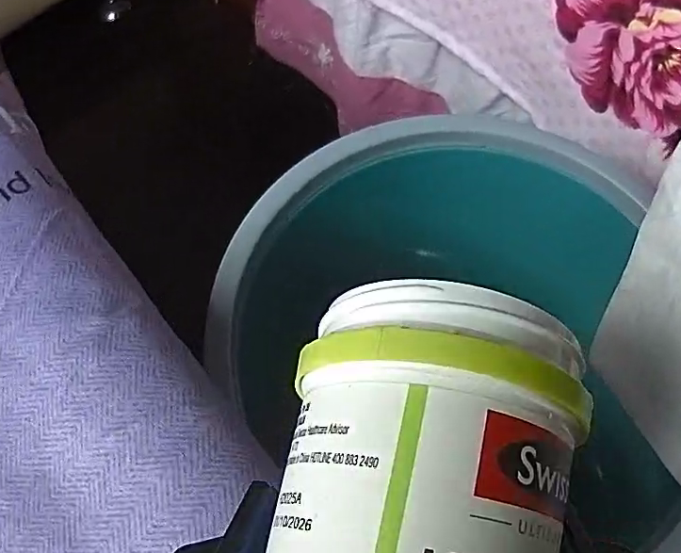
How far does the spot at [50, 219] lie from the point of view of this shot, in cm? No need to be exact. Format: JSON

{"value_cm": 19}

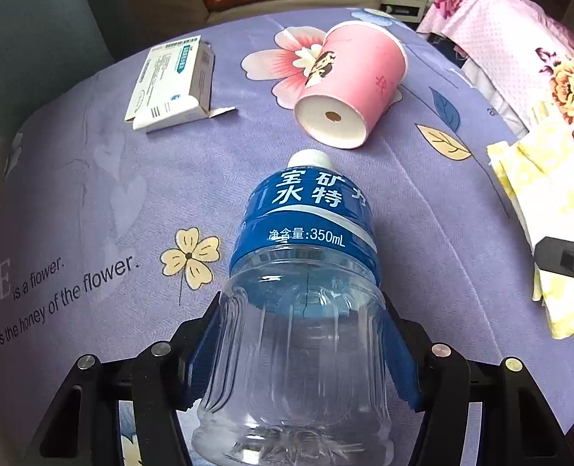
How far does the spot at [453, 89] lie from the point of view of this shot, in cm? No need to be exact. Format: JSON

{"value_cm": 22}

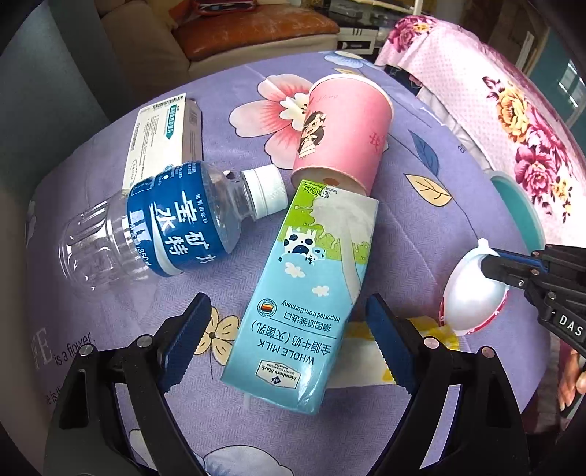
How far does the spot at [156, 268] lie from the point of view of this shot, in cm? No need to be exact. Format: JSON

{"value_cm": 11}

